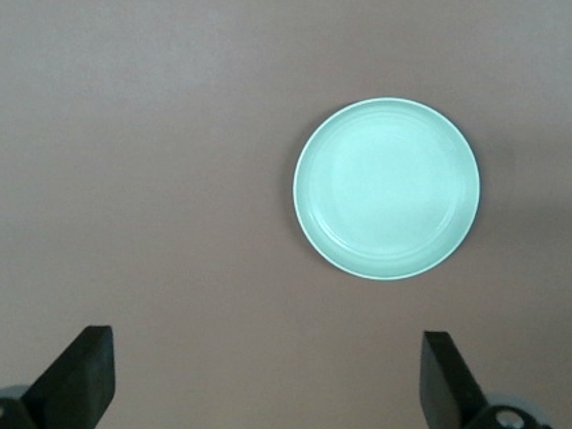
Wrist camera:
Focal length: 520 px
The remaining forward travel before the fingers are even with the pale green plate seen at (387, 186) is 42.0 centimeters.
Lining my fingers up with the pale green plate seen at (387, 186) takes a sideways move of 10.6 centimeters right.
